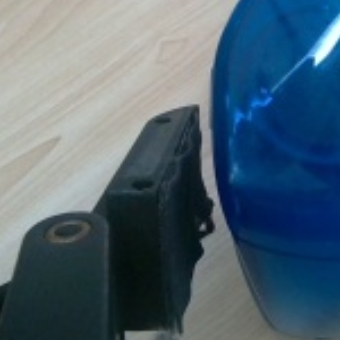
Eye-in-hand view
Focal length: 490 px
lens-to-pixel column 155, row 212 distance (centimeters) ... 8
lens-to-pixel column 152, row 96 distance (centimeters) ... 26
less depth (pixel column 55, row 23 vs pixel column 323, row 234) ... pixel column 323, row 234
